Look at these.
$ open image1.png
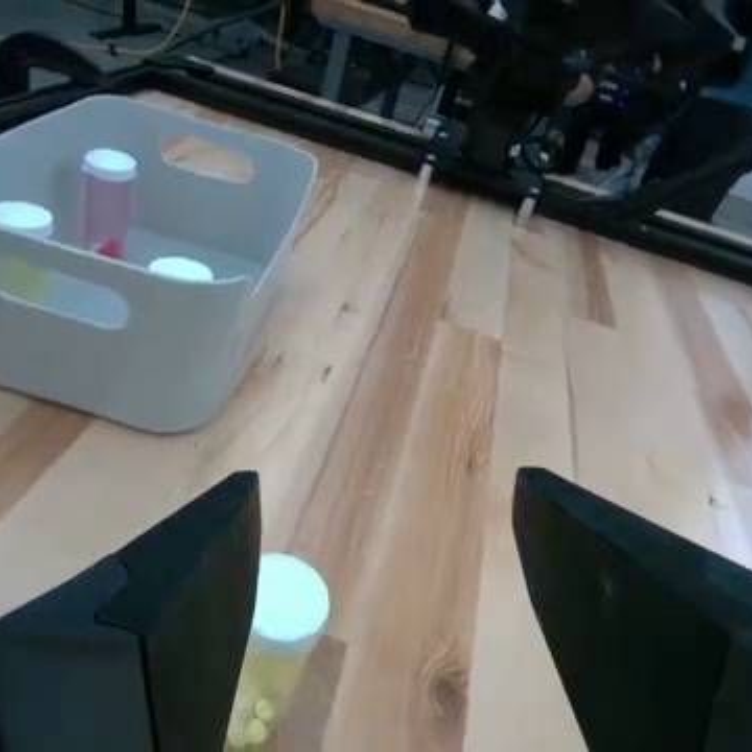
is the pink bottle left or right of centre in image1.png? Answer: left
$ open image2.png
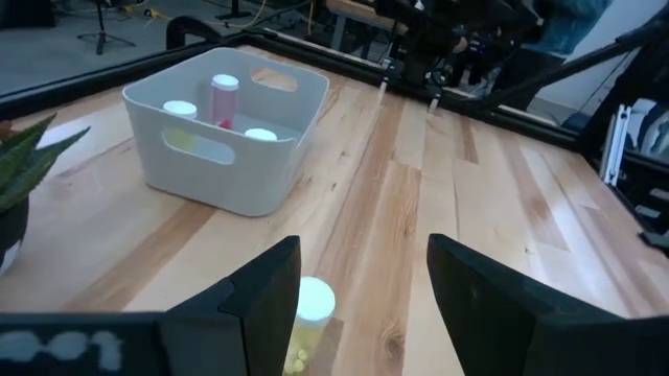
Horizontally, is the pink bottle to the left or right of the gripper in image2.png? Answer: left
